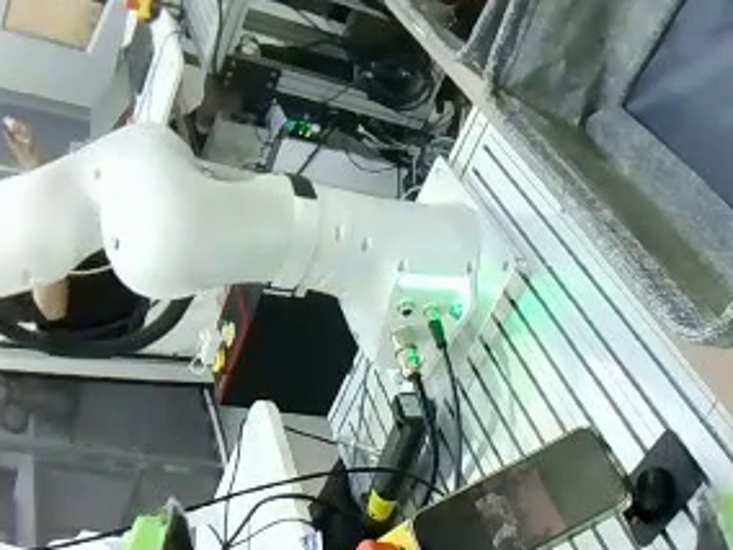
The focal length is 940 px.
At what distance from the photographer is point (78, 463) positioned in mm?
3579

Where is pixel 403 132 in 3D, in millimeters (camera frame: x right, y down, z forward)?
(99, -382, 2502)

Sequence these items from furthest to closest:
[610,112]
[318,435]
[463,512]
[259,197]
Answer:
[318,435]
[259,197]
[463,512]
[610,112]

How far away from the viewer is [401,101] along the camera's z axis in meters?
2.485

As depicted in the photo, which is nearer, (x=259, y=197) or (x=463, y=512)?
(x=463, y=512)

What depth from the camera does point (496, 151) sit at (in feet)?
3.334

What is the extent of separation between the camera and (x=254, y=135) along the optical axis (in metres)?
2.631

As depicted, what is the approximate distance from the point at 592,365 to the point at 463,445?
0.214 metres

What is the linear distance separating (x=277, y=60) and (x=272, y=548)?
62.23 inches

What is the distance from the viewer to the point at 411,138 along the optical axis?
251.7 cm

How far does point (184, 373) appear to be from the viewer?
13.001 ft

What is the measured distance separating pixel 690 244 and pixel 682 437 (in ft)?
0.816

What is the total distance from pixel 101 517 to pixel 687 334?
344.3cm

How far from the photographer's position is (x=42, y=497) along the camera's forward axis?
342.5 centimetres

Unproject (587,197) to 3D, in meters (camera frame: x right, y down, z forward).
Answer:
(0.120, -0.042, 0.500)

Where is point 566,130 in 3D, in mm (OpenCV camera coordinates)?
(130, -95, 597)

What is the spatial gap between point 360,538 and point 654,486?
44.2cm

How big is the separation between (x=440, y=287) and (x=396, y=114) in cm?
154.9

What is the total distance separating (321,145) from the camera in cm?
254.6

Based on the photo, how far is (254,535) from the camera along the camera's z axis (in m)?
1.150

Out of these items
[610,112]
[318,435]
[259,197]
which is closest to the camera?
[610,112]
